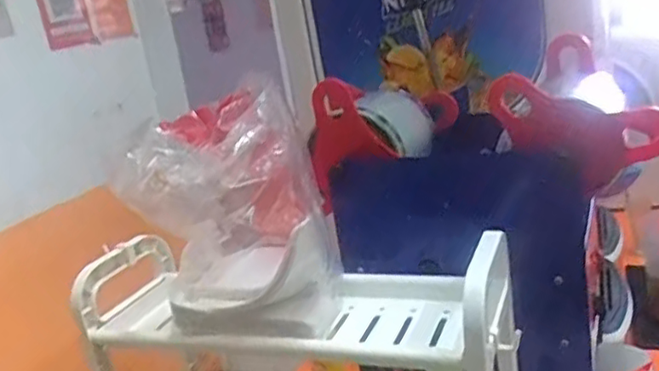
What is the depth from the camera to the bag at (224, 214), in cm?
57.0
